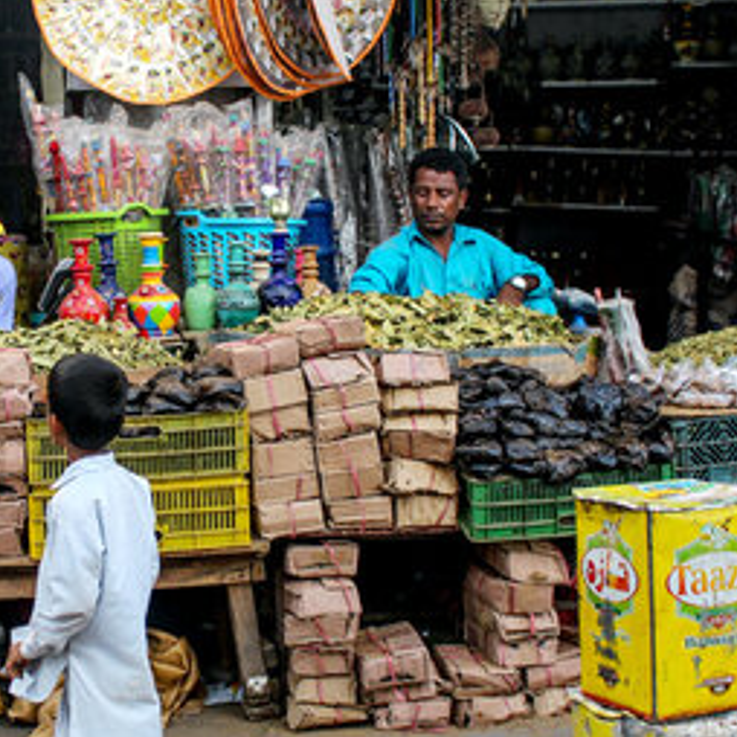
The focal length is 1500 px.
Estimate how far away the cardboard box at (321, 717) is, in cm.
489.1
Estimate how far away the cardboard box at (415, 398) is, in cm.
493.4
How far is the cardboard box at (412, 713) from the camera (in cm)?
491.0
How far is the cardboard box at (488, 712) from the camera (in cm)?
495.5
